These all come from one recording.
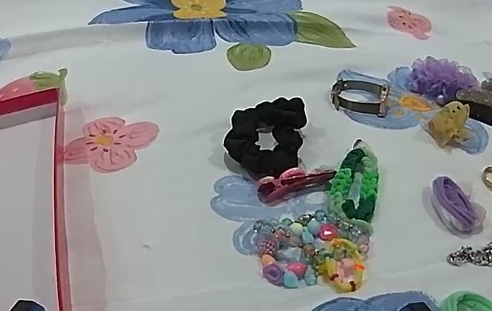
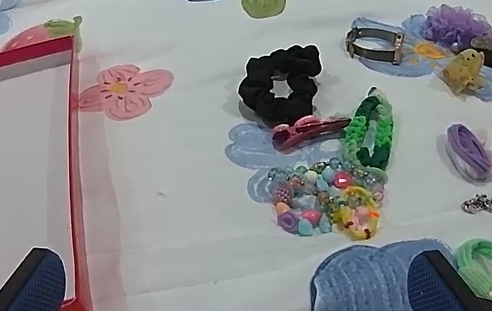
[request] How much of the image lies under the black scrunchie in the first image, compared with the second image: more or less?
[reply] Less.
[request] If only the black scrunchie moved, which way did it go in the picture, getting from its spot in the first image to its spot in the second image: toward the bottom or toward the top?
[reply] Toward the top.
